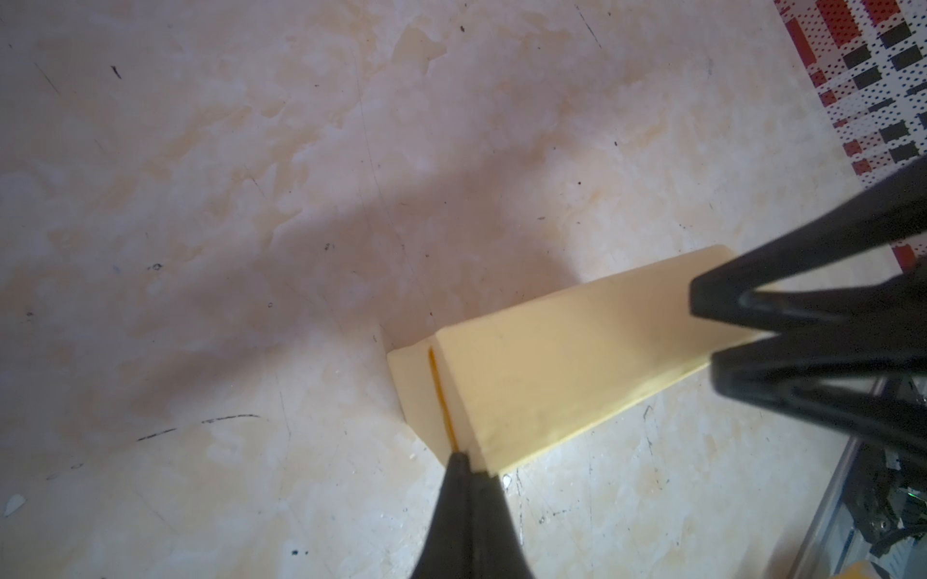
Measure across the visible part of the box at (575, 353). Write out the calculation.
True span ≈ 4.1 cm
Edges: (555, 292), (599, 423)
Apparent span = √((599 − 555)² + (423 − 292)²) = 138 px
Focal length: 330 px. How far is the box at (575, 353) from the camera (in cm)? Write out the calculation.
Distance from the camera = focal length × true span / apparent span = 330 × 4.1 / 138 = 9.8 cm
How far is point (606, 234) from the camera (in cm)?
26.5
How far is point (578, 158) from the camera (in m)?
0.266
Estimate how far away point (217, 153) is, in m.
0.175
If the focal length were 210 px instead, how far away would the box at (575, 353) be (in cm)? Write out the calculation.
Distance from the camera = focal length × true span / apparent span = 210 × 4.1 / 138 = 6.2 cm
